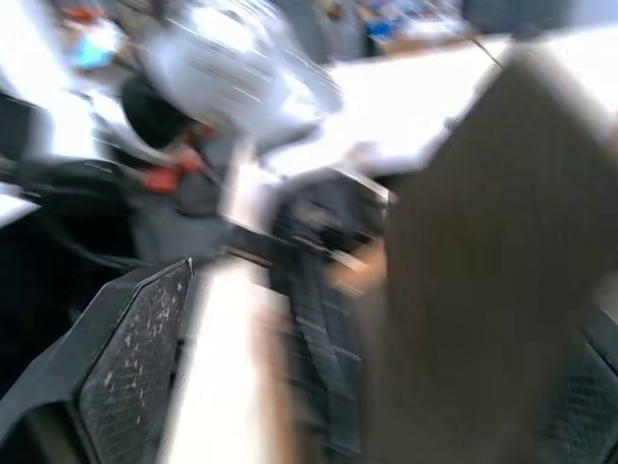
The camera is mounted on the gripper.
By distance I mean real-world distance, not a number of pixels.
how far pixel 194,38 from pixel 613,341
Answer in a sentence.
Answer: The vector from pixel 194,38 to pixel 613,341 has a length of 21.1 centimeters.
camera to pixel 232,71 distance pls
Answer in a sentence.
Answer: Pixel 232,71 appears at a camera distance of 20.7 centimeters.
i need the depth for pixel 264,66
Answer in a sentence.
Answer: From the look of it, pixel 264,66 is 20.7 centimeters from the camera.
